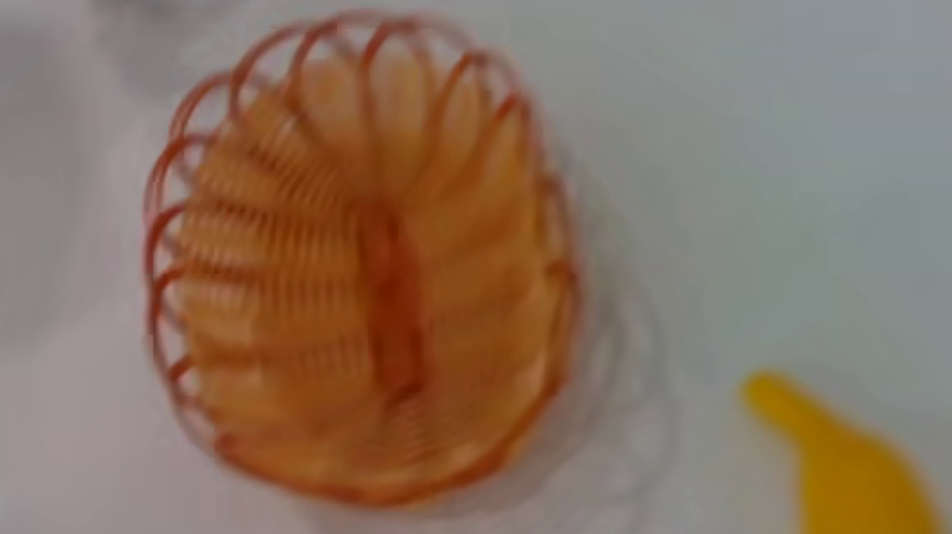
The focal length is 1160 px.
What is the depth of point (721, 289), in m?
0.357
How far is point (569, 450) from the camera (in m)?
0.332
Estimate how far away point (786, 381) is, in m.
0.335
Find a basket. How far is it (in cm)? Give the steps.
Pixel: (359, 251)
Endpoints: (149, 294), (569, 227)
Size in pixels = √((569 − 149)² + (294 − 227)²) = 425 px
Actual size ≈ 13.5 cm
Distance = focal length × actual size / size in pixels = 1160 × 13.5 / 425 = 36.8 cm
